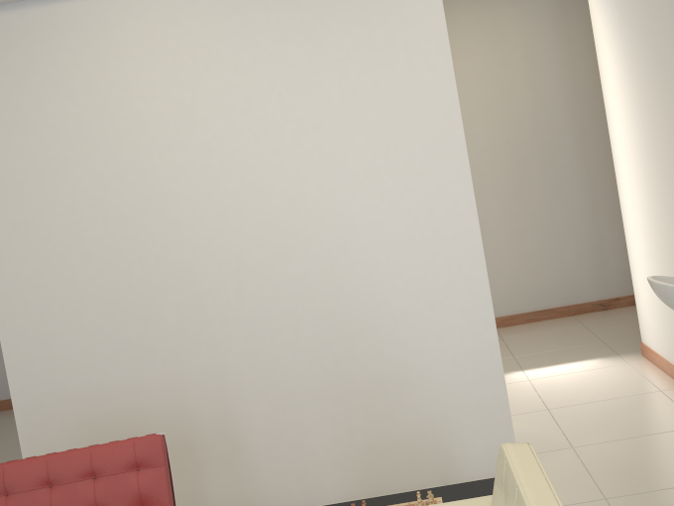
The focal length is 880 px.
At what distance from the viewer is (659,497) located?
12.9ft

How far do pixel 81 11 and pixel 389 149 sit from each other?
168 cm

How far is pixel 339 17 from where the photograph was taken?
430 cm

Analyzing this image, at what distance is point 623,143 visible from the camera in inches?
224

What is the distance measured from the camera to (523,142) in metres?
7.70

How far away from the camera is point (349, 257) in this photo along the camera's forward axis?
174 inches

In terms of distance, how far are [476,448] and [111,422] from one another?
73.2 inches

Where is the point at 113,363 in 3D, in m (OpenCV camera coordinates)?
(-1.13, 0.56, 4.55)

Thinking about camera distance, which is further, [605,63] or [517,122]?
[517,122]

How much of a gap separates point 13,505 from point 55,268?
1471 mm

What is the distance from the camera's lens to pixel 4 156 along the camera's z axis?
14.6 ft

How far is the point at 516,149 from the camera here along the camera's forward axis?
25.3 ft

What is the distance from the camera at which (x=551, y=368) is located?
628cm

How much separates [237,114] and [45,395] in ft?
5.68

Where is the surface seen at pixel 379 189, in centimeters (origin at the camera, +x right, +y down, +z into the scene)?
(21, -32, 438)

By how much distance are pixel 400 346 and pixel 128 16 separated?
2144 millimetres

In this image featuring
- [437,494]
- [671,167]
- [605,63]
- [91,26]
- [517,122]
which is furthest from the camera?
[517,122]

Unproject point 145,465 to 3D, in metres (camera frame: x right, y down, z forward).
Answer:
(-0.71, 0.79, 3.37)

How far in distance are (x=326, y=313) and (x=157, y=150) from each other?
1.18 meters

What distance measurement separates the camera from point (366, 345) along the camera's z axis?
447cm

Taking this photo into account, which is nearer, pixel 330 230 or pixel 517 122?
pixel 330 230

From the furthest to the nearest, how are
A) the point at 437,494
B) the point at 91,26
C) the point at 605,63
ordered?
1. the point at 605,63
2. the point at 91,26
3. the point at 437,494

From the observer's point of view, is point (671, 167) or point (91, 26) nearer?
point (91, 26)
